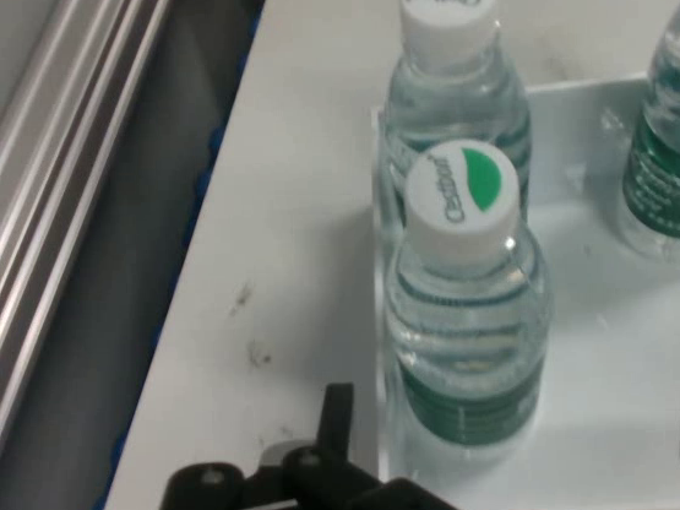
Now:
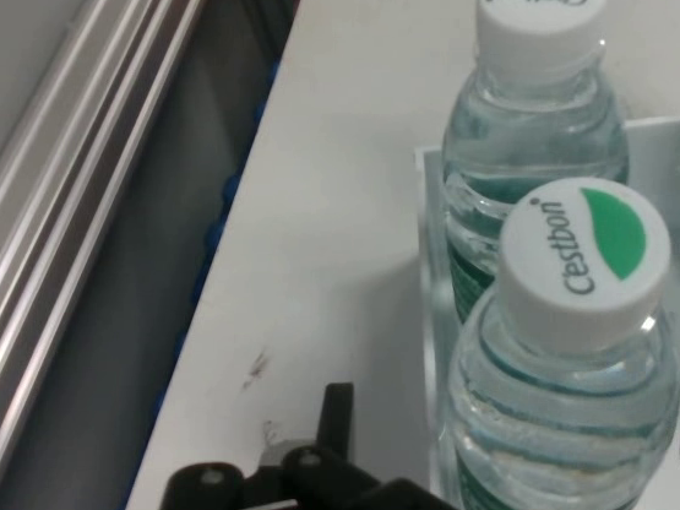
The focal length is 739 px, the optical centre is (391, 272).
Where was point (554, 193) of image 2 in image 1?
[443, 151]
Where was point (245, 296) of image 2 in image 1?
[230, 237]
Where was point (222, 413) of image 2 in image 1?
[212, 336]
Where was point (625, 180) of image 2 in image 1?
[528, 138]
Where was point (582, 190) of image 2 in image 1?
[462, 148]
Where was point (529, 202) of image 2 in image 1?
[427, 158]
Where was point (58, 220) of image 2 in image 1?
[60, 172]
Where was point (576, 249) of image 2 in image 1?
[454, 191]
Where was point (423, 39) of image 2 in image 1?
[386, 6]
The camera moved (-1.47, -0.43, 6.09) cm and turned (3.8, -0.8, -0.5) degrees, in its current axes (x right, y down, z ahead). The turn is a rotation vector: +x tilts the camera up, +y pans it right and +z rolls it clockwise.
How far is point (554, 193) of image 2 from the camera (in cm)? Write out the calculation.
Match in image 1: (443, 151)
Lens distortion: small
Without the rotation = (443, 151) rotated by (-3.8, 0.8, 0.5) degrees = (454, 201)
Shift in x = 454 - 554 = -100 px
Pixels from centre = 454 - 391 = 63 px
Depth = (focal length · move right - pixels from centre · move ahead) / shift = (739 · (-1.47) - 63 · 6.09) / (-100) = (-1086.33 - 383.67) / (-100) = -1470 / (-100) = 14.7 cm
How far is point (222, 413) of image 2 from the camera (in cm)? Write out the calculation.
Match in image 1: (212, 336)
Lens distortion: small
Without the rotation = (212, 336) rotated by (-3.8, 0.8, 0.5) degrees = (221, 384)
Shift in y = 384 - 413 = -29 px
Pixels from centre = 384 - 272 = 112 px
Depth = (focal length · move down - pixels from centre · move ahead) / shift = (739 · (-0.43) - 112 · 6.09) / (-29) = (-317.77 - 682.08) / (-29) = -999.85 / (-29) = 34.5 cm
